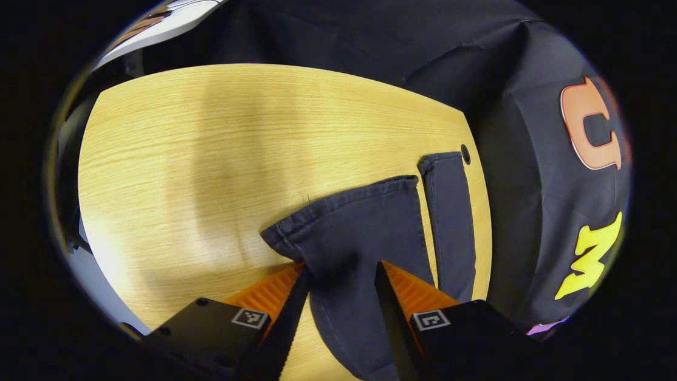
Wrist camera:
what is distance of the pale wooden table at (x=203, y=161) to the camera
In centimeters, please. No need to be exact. 12 centimeters
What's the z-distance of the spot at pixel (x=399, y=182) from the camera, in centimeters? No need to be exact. 22 centimeters
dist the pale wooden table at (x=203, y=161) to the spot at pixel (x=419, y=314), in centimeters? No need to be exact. 18 centimeters
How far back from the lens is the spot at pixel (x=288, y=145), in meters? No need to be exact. 0.16 meters
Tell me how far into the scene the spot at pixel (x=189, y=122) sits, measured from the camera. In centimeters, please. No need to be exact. 12 centimeters
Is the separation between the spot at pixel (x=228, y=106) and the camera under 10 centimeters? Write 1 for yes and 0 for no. 0
